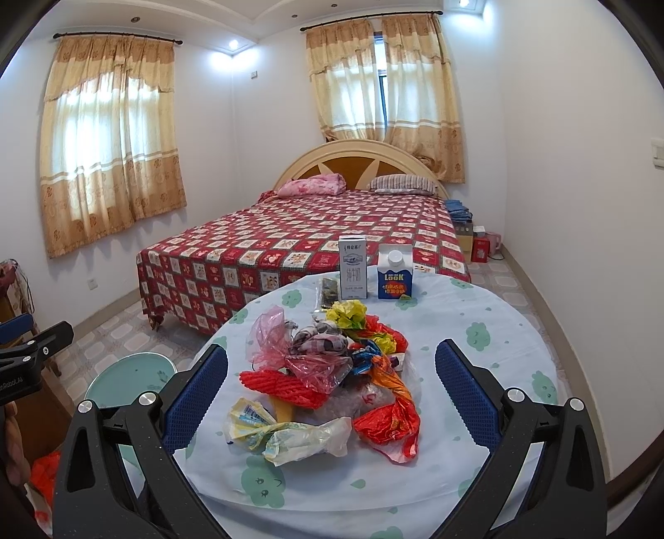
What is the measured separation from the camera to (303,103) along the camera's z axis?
8.132ft

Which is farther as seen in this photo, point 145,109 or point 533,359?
point 145,109

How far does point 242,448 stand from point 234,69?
3.96m

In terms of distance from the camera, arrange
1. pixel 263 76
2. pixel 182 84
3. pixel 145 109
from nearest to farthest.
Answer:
pixel 145 109
pixel 182 84
pixel 263 76

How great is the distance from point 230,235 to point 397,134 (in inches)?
79.71

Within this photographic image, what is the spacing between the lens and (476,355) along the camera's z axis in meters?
0.34

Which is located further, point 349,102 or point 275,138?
point 275,138

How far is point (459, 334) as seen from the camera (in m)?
0.39

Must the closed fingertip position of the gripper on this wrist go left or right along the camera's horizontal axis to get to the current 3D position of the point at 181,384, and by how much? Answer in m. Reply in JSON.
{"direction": "left", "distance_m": 0.053}

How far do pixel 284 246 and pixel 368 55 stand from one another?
2543 millimetres

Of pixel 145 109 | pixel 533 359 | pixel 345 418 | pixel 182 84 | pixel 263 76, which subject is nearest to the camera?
pixel 345 418

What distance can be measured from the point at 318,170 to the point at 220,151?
1.25 metres

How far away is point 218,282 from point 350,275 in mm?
690

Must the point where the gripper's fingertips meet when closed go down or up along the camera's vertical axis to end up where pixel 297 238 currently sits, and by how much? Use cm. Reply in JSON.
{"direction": "up", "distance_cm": 16.8}

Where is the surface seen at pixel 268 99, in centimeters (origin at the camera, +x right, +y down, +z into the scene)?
(-73.9, -213.0, 258.3)

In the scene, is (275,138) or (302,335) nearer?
(302,335)

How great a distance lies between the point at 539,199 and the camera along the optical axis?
1341mm

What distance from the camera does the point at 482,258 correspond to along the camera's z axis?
7.082 ft

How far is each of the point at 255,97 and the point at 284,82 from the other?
45.1 centimetres

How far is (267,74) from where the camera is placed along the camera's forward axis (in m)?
2.44

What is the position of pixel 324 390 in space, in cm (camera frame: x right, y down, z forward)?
(-0.4, 11.7, 23.3)

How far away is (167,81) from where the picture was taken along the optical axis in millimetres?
1685

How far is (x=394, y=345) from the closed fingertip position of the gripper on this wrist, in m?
0.24

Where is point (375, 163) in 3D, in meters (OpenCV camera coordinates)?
(0.487, -1.119, 2.456)

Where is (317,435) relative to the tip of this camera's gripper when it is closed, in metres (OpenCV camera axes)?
(-0.011, 0.116, 0.076)

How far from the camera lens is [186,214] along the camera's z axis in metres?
2.42

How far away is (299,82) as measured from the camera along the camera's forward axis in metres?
2.38
